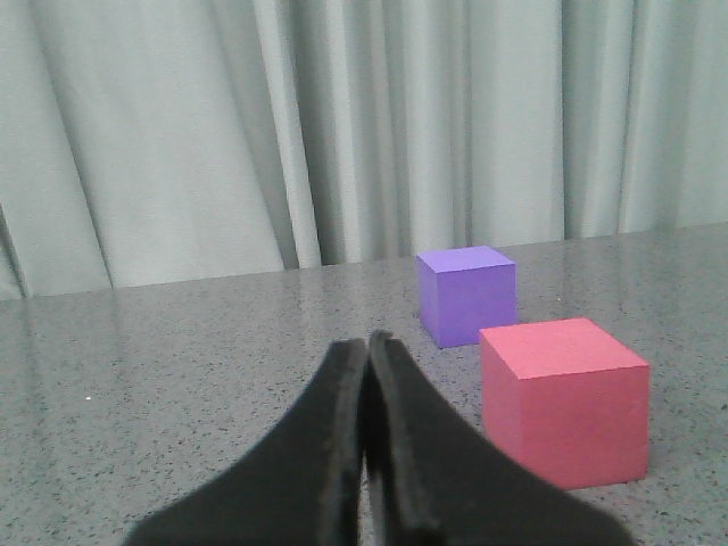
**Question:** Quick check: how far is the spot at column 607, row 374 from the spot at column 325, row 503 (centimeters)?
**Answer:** about 22.1 cm

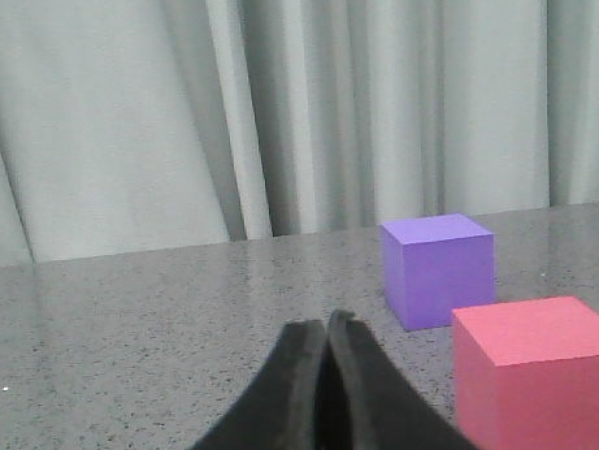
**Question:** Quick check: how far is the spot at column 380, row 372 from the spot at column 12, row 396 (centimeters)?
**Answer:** about 35.6 cm

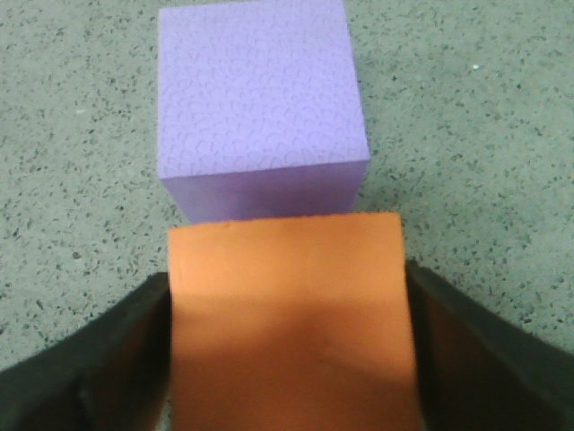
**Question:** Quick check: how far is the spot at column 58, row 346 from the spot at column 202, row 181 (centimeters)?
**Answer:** about 6.0 cm

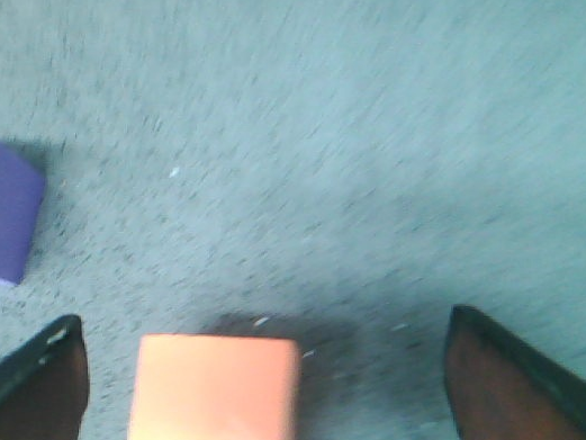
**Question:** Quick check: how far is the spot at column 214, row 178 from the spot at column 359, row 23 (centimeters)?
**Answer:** about 12.9 cm

